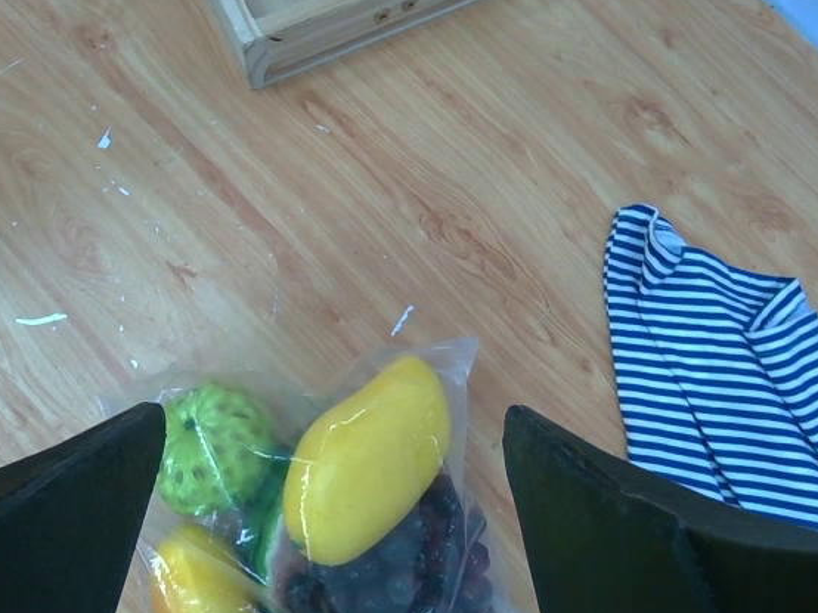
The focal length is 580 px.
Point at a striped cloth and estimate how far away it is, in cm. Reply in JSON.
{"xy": [722, 359], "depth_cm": 39.1}
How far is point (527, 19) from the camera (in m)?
0.455
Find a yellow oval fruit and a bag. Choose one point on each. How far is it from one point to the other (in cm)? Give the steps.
Yellow oval fruit: pixel (368, 458), depth ~ 28.4 cm
Bag: pixel (319, 547), depth ~ 27.5 cm
Gap in the image plane ~ 4.7 cm
Depth gap = 28.4 - 27.5 = 0.9 cm
Total distance = sqrt(gap in the image plane**2 + depth gap**2) = sqrt(4.7**2 + 0.9**2) = 4.8 cm
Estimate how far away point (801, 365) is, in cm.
38.4
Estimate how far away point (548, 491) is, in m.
0.117
